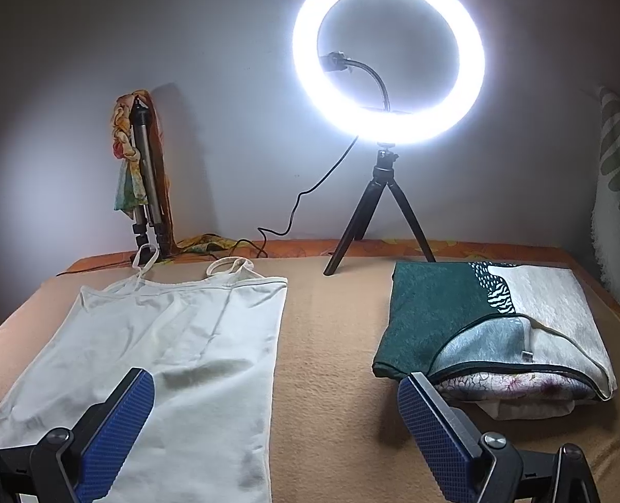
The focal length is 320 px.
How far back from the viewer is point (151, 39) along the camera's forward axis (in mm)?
442

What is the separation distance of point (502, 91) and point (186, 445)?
0.707m

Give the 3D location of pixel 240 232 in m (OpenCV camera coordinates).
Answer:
(-0.135, -0.038, 0.610)

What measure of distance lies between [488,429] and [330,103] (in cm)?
42.8

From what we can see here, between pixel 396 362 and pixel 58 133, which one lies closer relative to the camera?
pixel 396 362

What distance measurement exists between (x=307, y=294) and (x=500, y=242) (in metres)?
0.452

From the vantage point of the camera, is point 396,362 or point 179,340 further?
point 179,340

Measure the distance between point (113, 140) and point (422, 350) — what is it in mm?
564

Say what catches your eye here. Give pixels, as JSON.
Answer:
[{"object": "lit ring light", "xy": [390, 57]}]

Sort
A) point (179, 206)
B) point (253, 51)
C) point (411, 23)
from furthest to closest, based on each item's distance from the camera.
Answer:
1. point (179, 206)
2. point (253, 51)
3. point (411, 23)

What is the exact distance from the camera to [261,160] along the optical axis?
0.547 meters

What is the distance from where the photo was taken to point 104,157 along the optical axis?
53.9 centimetres

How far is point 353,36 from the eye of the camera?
1.357 ft

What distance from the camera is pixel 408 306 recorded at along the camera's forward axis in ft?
1.043

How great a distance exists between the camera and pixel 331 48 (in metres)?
0.420

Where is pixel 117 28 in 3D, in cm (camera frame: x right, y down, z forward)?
(-35.4, -45.7, 42.3)

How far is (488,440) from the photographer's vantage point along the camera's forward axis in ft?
0.212

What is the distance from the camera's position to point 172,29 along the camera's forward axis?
436 millimetres
